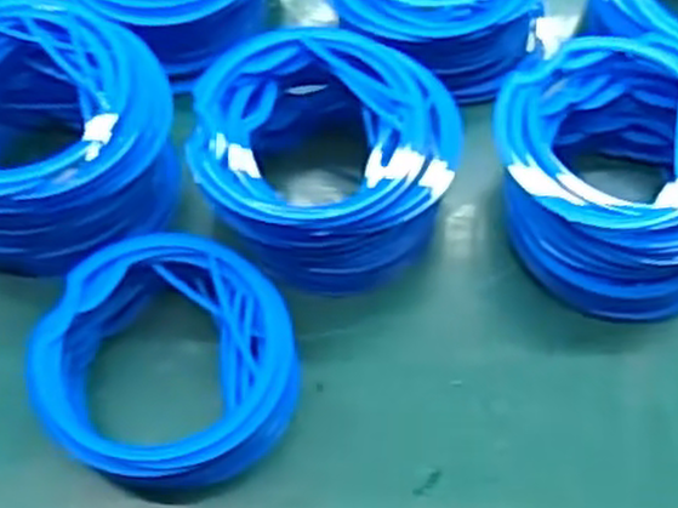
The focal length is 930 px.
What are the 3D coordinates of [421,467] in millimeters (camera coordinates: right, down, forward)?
(34, 87, 371)

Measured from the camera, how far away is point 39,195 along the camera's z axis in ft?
1.259

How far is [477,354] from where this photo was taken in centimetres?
39.5

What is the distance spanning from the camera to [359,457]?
0.375 meters

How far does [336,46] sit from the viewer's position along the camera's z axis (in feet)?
1.343

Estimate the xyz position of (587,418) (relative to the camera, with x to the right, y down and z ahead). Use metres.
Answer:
(0.104, 0.069, 0.382)

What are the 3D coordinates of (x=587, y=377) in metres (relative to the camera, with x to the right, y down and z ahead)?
(0.106, 0.053, 0.389)

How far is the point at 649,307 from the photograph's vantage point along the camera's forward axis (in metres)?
0.394

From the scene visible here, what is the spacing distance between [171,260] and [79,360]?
57 mm

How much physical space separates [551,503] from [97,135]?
237 millimetres

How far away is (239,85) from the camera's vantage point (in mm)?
406

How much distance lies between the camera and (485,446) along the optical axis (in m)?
0.374

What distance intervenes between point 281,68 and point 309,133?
1.66 inches

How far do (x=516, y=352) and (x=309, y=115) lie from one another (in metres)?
0.146

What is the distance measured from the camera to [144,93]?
1.319 ft

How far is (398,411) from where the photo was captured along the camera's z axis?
0.383m

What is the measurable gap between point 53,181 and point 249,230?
8.1cm

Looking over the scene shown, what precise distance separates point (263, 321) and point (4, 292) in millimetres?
130
